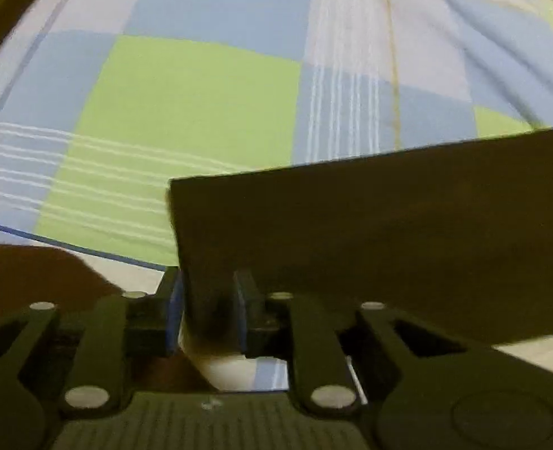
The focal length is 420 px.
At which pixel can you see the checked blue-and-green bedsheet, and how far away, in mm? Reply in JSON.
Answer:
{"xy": [196, 84], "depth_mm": 272}

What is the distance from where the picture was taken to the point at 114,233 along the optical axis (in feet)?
0.739

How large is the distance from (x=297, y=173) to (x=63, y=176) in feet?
0.464

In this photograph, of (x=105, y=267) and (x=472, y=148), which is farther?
(x=472, y=148)

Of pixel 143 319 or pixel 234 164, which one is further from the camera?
pixel 234 164

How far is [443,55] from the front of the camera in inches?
12.64

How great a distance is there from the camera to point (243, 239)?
9.00 inches

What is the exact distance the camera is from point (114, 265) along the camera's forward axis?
0.219 metres

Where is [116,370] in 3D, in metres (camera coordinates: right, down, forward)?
(-0.028, 0.027, 0.070)

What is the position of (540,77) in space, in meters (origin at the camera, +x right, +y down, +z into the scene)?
(0.255, -0.129, 0.327)

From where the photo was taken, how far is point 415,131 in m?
0.288

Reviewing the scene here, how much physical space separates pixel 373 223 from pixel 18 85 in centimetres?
25.8

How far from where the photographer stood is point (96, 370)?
0.069 m

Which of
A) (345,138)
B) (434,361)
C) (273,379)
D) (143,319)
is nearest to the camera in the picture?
(434,361)

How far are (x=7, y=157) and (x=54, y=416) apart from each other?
0.760 feet

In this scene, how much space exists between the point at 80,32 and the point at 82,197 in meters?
0.144

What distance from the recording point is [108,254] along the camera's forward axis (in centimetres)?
22.0

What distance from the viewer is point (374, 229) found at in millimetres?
241
